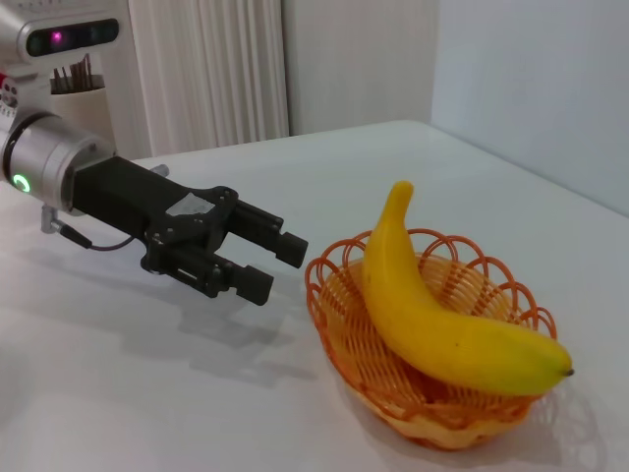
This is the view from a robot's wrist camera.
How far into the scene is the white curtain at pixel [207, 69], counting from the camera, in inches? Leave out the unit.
63.2
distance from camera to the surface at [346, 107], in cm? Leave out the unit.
132.6
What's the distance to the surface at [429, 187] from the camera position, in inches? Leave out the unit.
23.4
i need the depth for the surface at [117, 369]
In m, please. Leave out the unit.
0.356
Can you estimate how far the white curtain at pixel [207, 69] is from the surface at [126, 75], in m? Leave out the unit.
0.249
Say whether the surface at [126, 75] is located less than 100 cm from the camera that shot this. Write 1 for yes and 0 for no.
0
